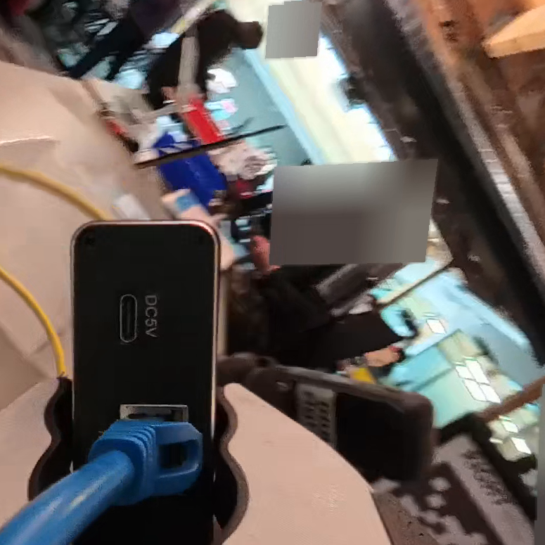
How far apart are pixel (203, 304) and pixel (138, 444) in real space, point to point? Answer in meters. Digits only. 0.030
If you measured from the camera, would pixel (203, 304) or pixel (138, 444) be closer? pixel (138, 444)
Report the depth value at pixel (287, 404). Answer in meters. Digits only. 0.330
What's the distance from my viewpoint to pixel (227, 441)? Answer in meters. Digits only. 0.101
